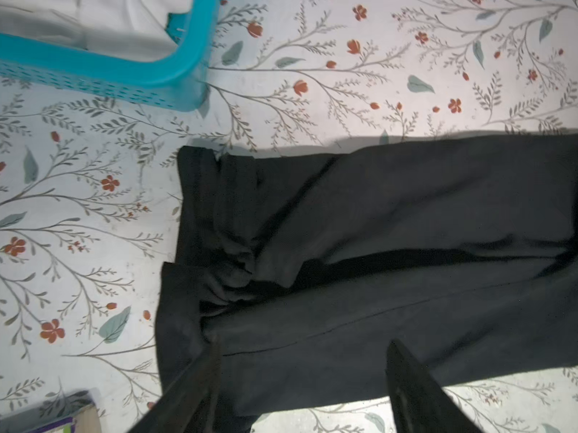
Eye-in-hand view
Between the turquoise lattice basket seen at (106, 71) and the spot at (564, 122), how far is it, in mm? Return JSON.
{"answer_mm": 436}

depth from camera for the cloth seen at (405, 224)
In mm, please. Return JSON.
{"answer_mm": 226}

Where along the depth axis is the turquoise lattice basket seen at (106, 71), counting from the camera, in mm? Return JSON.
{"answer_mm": 137}

